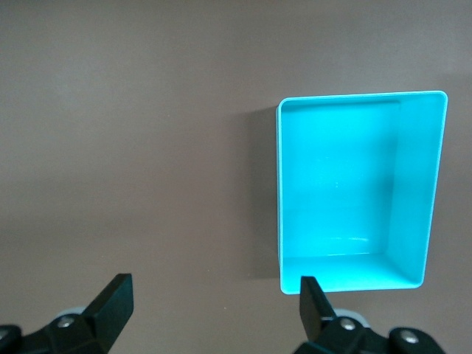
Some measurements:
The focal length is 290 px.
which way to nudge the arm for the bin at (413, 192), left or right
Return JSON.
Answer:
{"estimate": "right"}
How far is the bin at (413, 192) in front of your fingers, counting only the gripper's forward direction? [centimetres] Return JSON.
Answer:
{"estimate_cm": 31.4}
